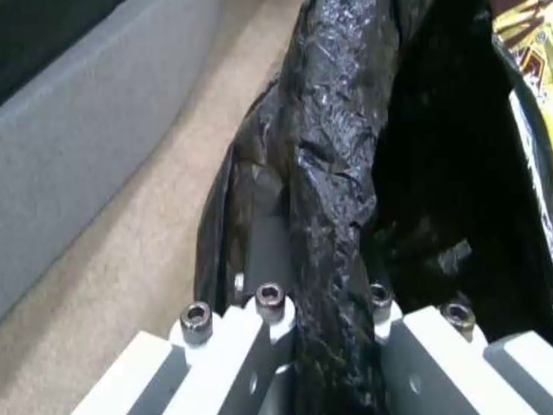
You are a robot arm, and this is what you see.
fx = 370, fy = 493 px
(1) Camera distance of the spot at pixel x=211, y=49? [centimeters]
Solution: 87.6 cm
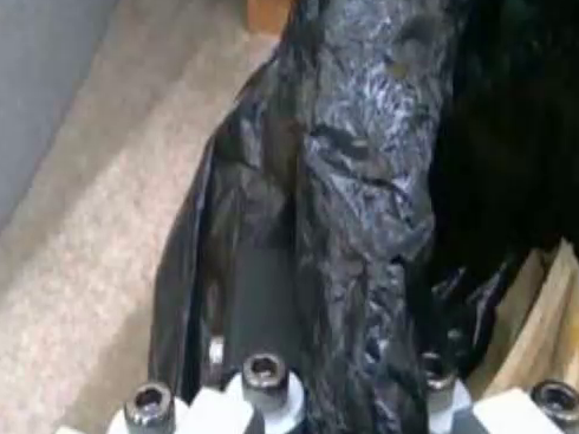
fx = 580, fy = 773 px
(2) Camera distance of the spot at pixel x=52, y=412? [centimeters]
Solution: 43.1 cm
